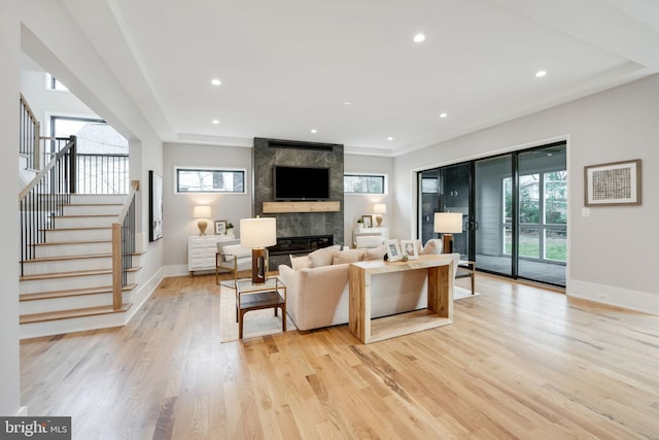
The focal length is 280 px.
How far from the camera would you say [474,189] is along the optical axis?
600cm

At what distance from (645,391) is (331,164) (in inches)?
243

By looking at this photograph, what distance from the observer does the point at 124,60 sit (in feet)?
9.70

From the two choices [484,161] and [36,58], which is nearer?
[36,58]

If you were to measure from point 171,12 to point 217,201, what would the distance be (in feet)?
14.9

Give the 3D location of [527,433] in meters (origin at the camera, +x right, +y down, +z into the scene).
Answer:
(1.16, 1.24, 1.65)

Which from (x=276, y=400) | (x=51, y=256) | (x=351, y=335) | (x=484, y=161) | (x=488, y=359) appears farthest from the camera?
(x=484, y=161)

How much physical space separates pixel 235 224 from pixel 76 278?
3.40m

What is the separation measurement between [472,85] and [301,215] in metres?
4.41

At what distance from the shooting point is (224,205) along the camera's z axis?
663 centimetres

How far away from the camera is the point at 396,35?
2.78 meters

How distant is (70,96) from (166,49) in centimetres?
524

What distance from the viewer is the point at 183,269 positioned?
6199 mm

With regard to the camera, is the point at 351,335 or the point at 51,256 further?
the point at 51,256

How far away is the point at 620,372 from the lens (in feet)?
7.47

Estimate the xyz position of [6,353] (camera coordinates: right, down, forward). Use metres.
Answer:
(-1.74, 0.72, 1.53)

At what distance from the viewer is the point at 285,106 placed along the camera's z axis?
15.2 feet

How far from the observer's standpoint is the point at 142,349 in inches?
107

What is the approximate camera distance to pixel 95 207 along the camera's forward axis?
4691 millimetres

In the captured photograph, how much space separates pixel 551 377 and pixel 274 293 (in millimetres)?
2643

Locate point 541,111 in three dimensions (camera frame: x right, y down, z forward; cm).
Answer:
(345, -176, 462)

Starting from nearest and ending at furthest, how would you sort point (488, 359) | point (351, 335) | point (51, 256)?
point (488, 359)
point (351, 335)
point (51, 256)

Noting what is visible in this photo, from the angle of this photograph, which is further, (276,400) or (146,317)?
(146,317)
